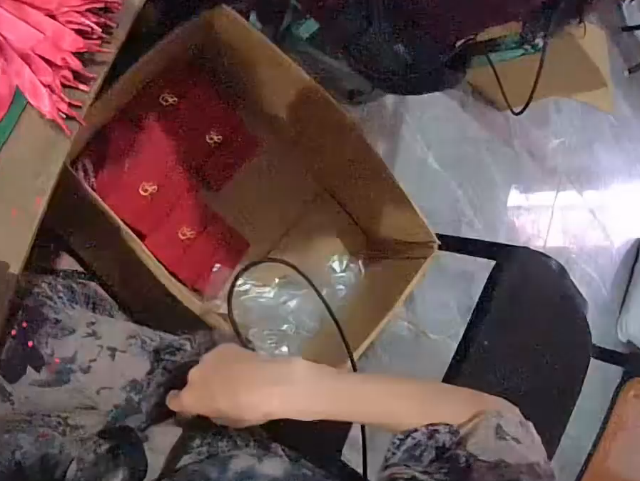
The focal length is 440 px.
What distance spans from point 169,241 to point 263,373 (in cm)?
50.3

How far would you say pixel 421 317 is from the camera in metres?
1.077

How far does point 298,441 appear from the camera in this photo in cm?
55.2

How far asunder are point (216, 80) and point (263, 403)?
64.7cm

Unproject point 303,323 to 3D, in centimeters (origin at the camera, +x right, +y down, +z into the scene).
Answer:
(-3.1, 16.0, 84.8)

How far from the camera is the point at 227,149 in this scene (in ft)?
2.695

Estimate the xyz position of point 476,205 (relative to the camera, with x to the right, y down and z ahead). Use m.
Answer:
(0.449, -0.104, 1.190)

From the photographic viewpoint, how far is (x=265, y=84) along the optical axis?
828 mm

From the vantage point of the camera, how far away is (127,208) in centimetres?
72.0

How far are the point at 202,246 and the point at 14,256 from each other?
52.6 cm

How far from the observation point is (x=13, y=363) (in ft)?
1.135

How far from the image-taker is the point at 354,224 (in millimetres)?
958

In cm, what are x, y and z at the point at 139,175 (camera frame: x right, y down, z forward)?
(-31.2, -11.9, 72.5)

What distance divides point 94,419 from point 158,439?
0.249ft

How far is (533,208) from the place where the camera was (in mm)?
1309

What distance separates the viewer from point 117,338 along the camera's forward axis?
0.433 metres
